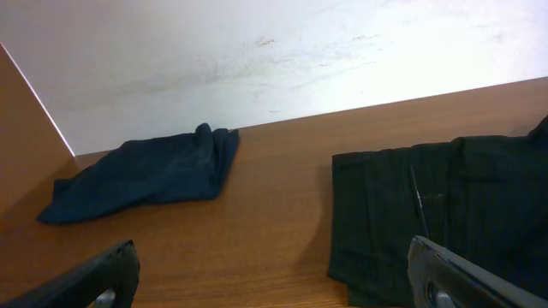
[request] Lateral offset, tool tip to the dark fabric garment at (168,169) (mm)? Answer in JSON. Count left as positive.
[reply] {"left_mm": 182}
[request] 300 mm forward along the gripper axis — would that still leave it short of the black garment at (482,174)? Answer in JSON.
[reply] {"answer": false}
[request] How should I move, left or right, to get my gripper in line with the black garment at (482,174)? Answer in JSON.
[reply] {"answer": "right"}
